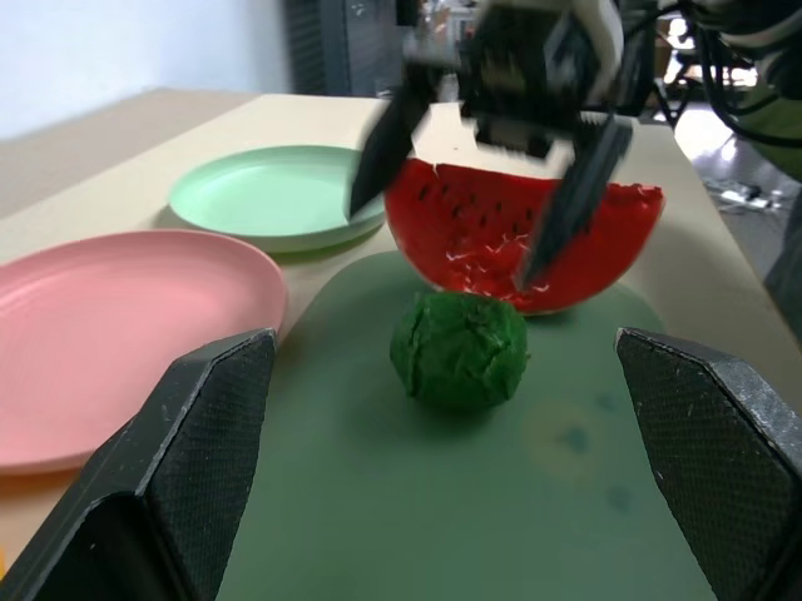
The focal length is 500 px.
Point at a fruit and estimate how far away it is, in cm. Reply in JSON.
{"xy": [458, 347], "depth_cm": 20.5}
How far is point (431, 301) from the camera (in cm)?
22.0
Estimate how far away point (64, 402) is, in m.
0.240
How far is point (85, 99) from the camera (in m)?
0.705
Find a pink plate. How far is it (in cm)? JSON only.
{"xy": [98, 312], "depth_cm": 30.1}
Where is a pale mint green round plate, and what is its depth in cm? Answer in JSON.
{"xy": [280, 194], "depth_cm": 45.0}
